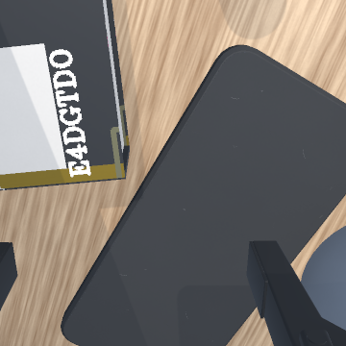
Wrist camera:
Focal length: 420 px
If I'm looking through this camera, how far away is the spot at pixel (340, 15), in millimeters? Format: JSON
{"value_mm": 155}
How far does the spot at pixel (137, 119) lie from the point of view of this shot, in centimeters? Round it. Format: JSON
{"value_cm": 16}
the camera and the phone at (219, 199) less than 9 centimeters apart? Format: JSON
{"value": false}
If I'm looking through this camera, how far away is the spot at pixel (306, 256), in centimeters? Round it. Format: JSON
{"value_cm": 19}
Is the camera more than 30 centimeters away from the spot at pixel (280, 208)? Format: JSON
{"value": false}
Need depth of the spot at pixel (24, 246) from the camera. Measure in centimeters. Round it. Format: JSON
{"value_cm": 18}
